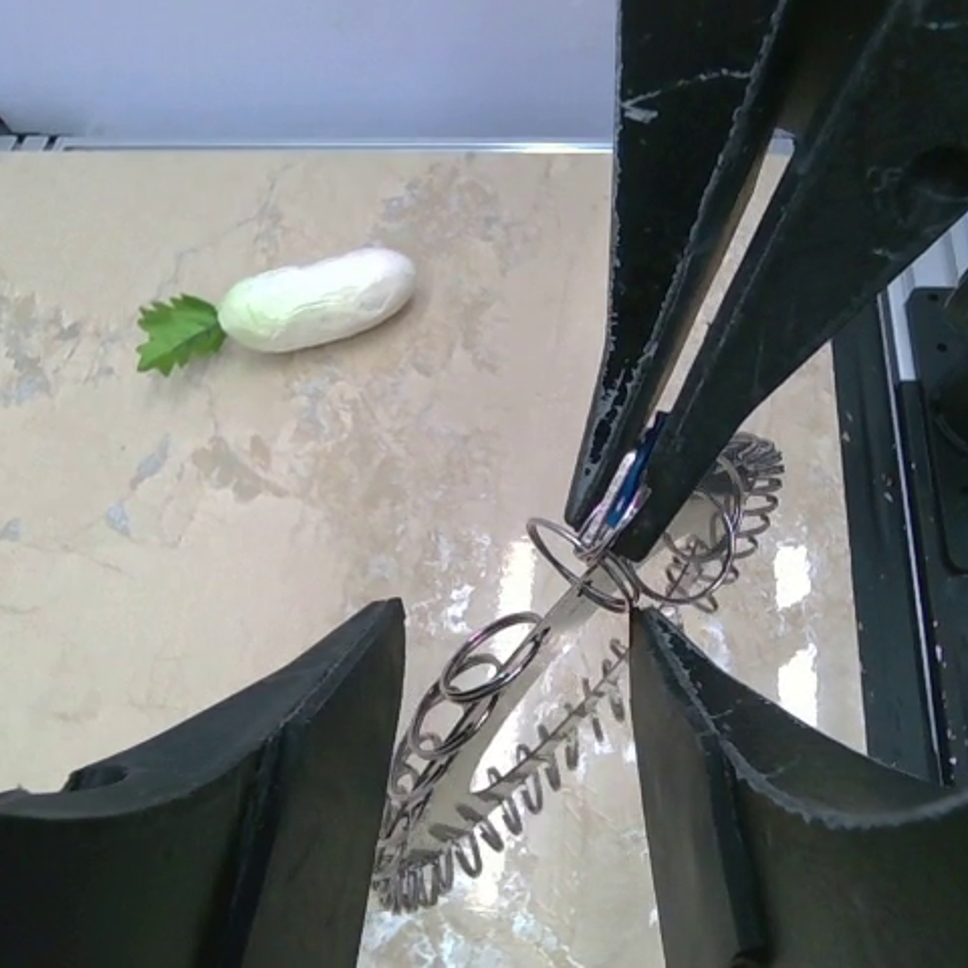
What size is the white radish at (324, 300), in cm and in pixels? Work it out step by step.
True size ≈ 12.7 cm
Edges: (221, 325), (413, 279)
Apparent size = √((413 − 221)² + (325 − 279)²) = 197 px
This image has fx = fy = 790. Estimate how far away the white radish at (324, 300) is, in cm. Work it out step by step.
Distance from the camera = focal length × true size ÷ apparent size = 790 × 12.7 ÷ 197 = 50.9 cm
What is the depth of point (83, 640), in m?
0.461
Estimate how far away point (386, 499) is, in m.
0.489
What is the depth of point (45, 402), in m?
0.536
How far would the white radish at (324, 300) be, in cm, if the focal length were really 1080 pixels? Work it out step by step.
Distance from the camera = focal length × true size ÷ apparent size = 1080 × 12.7 ÷ 197 = 69.6 cm
